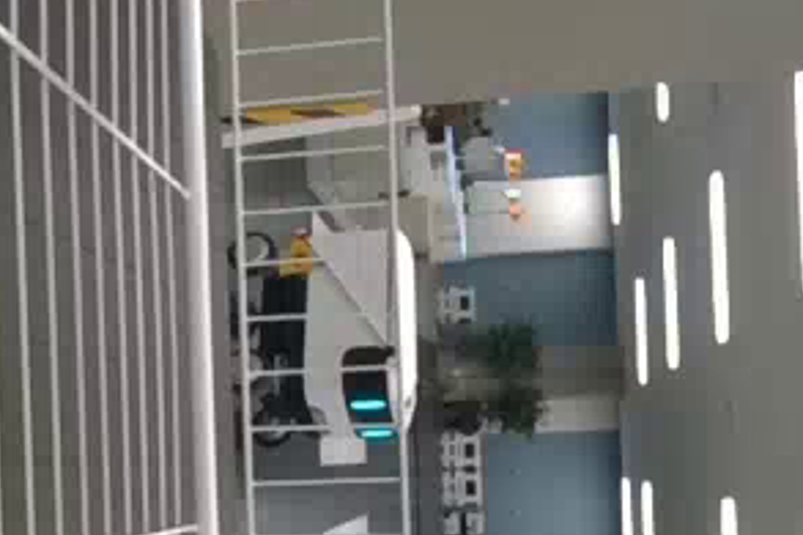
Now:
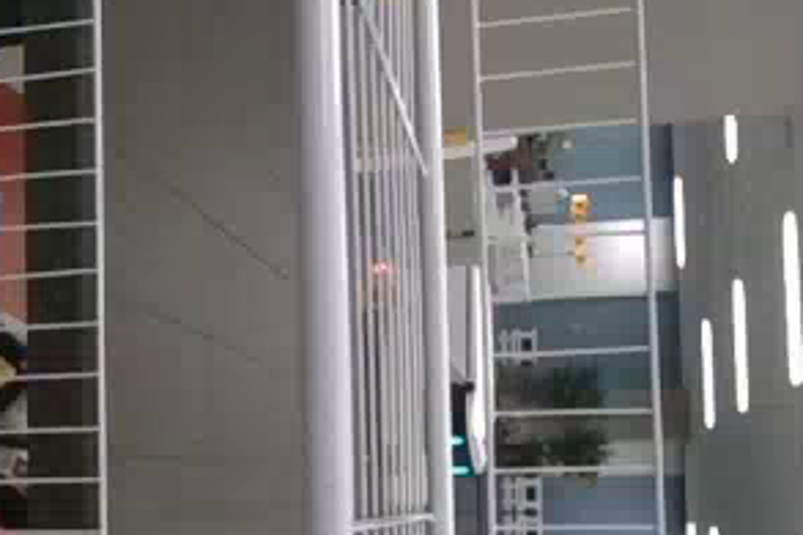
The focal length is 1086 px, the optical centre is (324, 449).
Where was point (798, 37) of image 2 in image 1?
[727, 9]
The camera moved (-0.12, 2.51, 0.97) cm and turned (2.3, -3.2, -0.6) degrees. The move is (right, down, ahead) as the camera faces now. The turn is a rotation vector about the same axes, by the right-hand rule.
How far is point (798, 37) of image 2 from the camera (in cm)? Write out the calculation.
Same point in image 1: (727, 9)
Lens distortion: small
Without the rotation = (727, 9) rotated by (-2.3, 3.2, 0.6) degrees = (795, 54)
Disparity in y = 54 - 37 = 17 px
Pixels from centre = 54 - 449 = -395 px
Depth = (focal length * move down - pixels from centre * move ahead) / disparity = (1086 * 2.51 - (-395) * 0.97) / 17 = (2725.86 - (-383.15)) / 17 = 3109.01 / 17 = 182.9 cm
